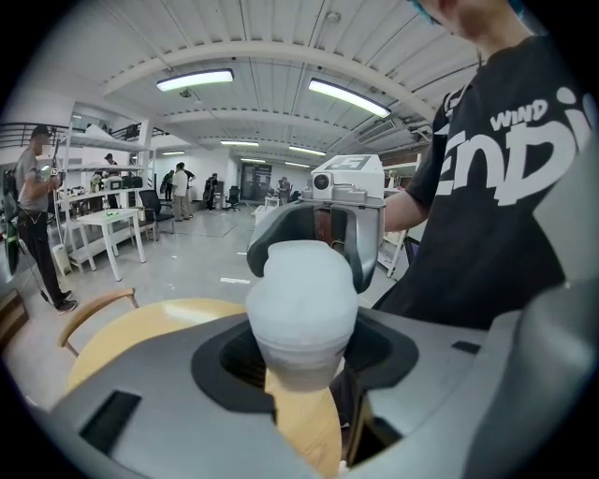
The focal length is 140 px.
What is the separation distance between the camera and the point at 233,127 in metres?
3.373

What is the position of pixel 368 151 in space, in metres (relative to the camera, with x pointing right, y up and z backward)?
(2.167, 2.941, -3.951)

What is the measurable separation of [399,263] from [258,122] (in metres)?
4.701

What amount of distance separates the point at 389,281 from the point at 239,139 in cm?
627.2

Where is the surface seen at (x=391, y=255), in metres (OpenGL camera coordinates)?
(1.791, -0.317, -2.553)

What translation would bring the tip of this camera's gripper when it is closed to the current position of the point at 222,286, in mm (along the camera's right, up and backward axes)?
(-943, -492, -1366)

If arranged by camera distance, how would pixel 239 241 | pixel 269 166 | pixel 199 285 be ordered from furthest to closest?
pixel 269 166, pixel 239 241, pixel 199 285

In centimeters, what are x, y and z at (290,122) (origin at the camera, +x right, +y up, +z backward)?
(-28.7, 287.9, -283.7)

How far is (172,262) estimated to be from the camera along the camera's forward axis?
1.615 m

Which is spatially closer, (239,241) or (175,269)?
(175,269)

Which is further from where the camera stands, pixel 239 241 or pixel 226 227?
pixel 226 227

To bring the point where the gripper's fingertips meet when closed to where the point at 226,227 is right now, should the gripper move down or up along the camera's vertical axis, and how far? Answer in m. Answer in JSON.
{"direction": "up", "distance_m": 0.386}

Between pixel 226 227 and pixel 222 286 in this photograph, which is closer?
pixel 222 286

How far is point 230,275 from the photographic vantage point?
170.3cm

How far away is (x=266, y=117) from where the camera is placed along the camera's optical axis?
104.59 inches

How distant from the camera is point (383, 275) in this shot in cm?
225.3

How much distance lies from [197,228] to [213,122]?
303.3 cm

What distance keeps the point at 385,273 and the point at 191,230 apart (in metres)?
4.299

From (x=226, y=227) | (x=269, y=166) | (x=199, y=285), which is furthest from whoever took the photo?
(x=269, y=166)

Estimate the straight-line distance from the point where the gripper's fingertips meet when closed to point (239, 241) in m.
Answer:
2.976

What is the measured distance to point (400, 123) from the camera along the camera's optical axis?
1900 millimetres

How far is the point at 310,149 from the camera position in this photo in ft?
14.389

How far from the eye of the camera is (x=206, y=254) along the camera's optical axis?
6.722ft

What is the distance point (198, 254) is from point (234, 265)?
0.714 metres

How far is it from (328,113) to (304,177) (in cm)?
353.8

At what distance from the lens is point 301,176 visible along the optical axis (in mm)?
5919
